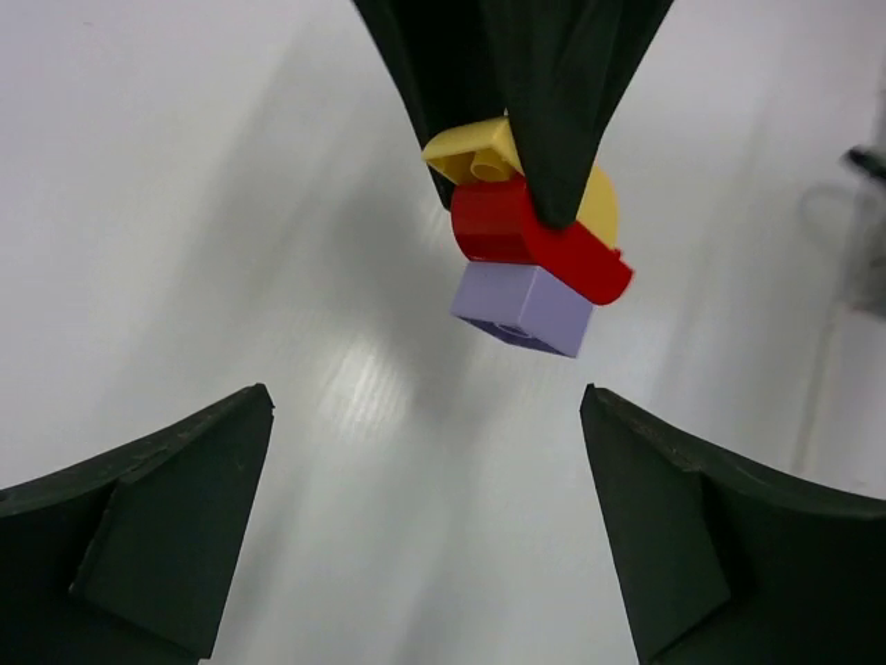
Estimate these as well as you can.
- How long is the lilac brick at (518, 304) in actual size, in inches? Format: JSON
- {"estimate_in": 1.7}
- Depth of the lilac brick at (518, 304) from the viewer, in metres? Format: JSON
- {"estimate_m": 0.160}
